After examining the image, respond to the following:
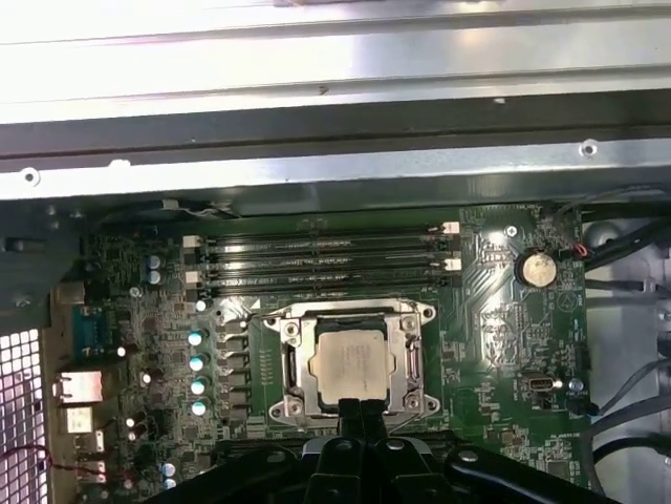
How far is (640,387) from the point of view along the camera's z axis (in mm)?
262

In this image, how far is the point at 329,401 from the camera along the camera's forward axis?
0.798ft

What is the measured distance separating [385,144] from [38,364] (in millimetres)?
218

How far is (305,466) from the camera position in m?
0.108

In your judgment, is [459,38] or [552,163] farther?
[459,38]

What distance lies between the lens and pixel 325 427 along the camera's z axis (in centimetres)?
24.8

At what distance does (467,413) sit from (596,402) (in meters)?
0.088

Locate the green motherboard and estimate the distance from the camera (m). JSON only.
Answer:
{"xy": [493, 316], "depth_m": 0.250}

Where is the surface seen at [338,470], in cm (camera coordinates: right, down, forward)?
(0.1, 5.2, 10.0)

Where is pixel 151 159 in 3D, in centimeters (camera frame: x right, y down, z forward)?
(-4.5, -2.4, 10.2)

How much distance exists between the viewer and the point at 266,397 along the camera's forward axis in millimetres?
251

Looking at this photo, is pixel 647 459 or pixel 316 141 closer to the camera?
pixel 316 141

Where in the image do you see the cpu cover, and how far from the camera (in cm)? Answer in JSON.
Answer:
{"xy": [316, 392], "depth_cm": 24.3}

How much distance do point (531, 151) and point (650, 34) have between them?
26.6 centimetres

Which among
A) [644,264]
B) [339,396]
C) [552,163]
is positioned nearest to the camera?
[552,163]

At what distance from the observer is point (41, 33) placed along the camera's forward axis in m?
0.277

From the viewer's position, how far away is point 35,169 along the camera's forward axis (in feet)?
0.336

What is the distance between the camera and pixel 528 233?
0.249 metres

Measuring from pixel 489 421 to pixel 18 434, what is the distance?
25.3cm
